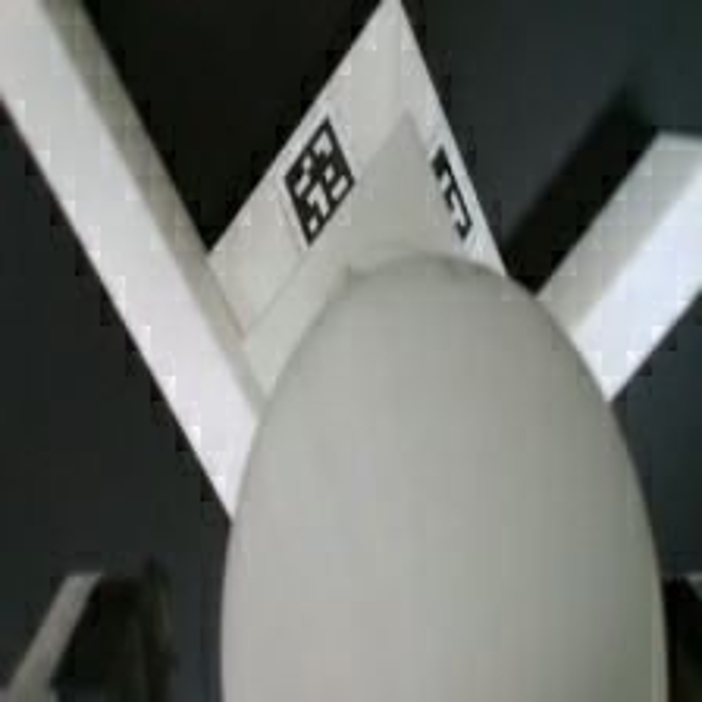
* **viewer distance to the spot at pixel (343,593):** 7 centimeters
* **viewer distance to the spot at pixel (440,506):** 7 centimeters
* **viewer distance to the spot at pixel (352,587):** 7 centimeters
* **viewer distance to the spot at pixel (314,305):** 13 centimeters
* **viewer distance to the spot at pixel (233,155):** 18 centimeters
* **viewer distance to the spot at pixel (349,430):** 7 centimeters
